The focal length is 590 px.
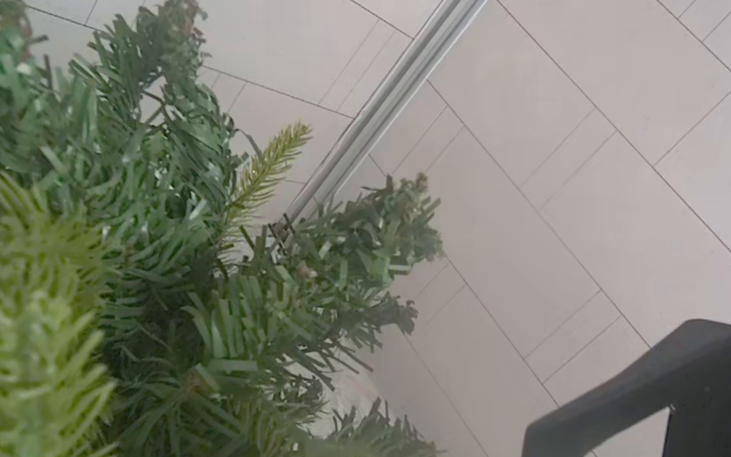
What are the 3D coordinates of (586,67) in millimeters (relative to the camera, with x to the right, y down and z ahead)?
(263, -176, 679)

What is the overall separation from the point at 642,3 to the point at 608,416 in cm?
62.2

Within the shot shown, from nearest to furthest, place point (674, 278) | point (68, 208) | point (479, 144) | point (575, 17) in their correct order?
point (68, 208)
point (674, 278)
point (575, 17)
point (479, 144)

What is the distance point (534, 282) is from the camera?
2.341 ft

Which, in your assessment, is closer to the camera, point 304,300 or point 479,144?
point 304,300

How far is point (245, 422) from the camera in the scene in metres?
0.156

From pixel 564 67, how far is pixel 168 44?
2.006ft

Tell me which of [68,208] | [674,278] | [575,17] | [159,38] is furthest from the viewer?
[575,17]

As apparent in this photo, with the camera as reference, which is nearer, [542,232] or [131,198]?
[131,198]

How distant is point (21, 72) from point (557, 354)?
2.214 ft

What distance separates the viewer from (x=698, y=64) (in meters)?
0.616

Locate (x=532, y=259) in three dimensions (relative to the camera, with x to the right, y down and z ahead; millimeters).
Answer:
(211, 38, 713)

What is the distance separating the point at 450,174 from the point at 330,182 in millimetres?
177

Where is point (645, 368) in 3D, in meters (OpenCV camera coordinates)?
(0.080, 0.037, 0.157)

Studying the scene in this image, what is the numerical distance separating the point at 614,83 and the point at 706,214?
17.3 cm

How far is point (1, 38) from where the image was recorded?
0.120 m

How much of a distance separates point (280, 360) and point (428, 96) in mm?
674

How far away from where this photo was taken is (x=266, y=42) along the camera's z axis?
0.642 m

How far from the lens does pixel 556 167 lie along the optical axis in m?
0.698

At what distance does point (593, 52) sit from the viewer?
0.674 metres

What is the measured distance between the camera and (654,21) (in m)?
0.639

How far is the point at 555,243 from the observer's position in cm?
69.8

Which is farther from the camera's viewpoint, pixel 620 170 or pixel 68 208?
pixel 620 170
